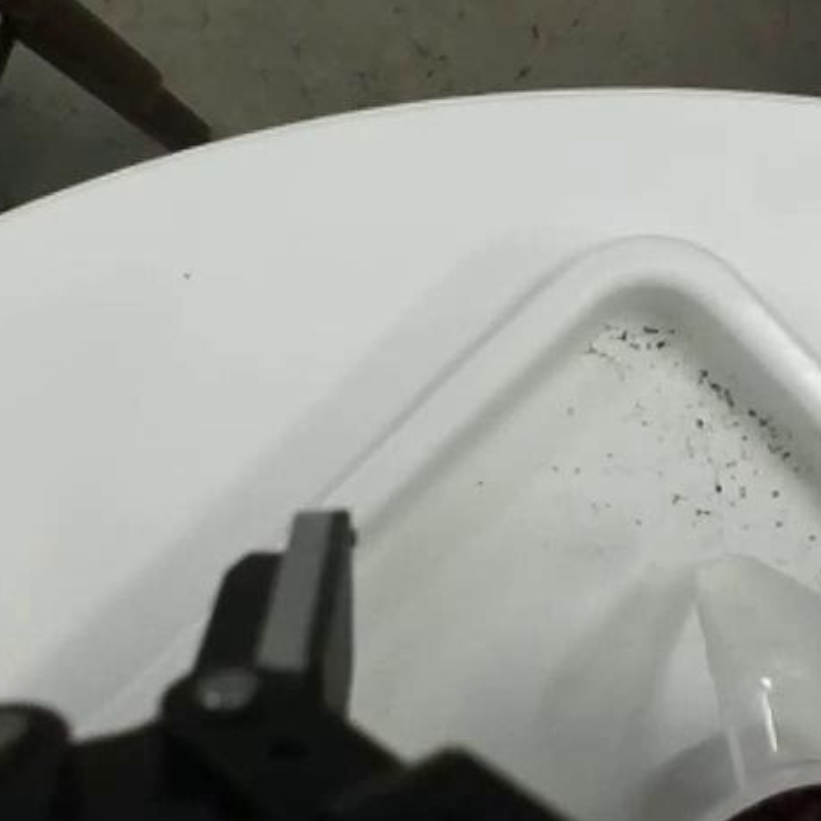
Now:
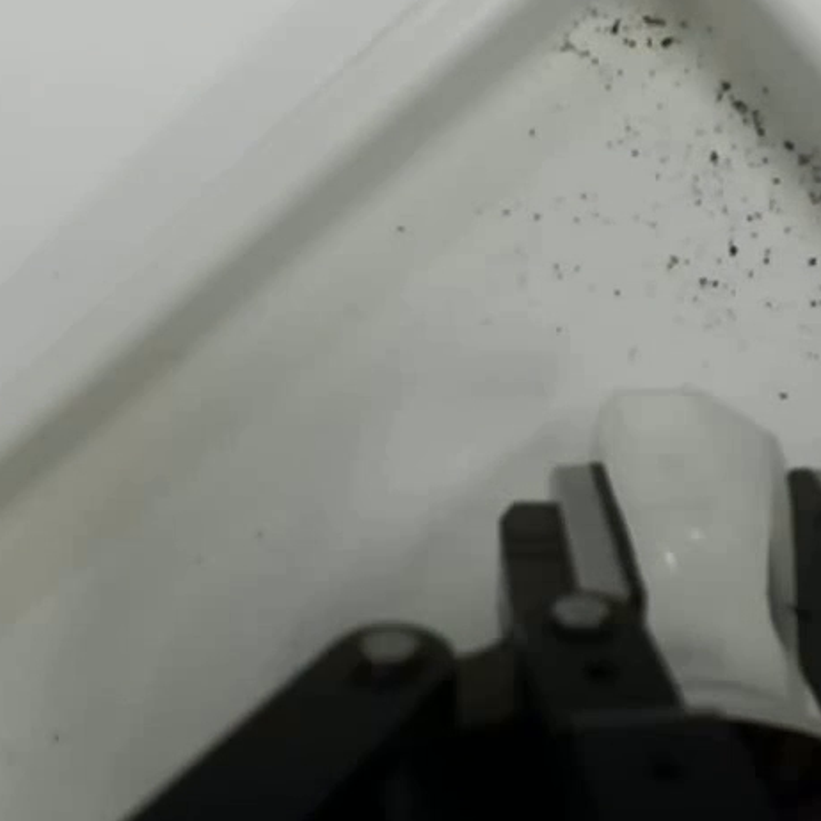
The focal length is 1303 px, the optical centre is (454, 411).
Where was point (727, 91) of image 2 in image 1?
[706, 377]
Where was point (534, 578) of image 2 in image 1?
on the gripper
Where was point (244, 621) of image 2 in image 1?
hidden
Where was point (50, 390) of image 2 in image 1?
hidden
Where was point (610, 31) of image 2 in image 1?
[620, 338]
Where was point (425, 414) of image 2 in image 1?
[506, 616]
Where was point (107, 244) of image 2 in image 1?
[266, 501]
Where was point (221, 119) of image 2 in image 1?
[345, 408]
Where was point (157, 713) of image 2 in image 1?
out of view
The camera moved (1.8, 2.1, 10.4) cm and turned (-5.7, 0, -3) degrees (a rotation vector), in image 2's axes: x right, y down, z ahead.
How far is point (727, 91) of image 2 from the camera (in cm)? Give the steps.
In image 1: (706, 377)
Lens distortion: small
With the camera's turn undone = (706, 377) rotated by (5.7, 0, 3) degrees = (713, 260)
Parallax in y = 260 - 91 = 169 px
Pixels from centre = 260 - 411 = -151 px
Depth = (focal length × move down - pixels from centre × move ahead) / parallax = (1303 × 2.1 - (-151) × 10.4) / 169 = (2736.3 - (-1570.4)) / 169 = 4306.7 / 169 = 25.5 cm
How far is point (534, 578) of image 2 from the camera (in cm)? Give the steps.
In image 1: it moves with the camera, so can't triangulate
Depth by eye ≈ 14.4 cm
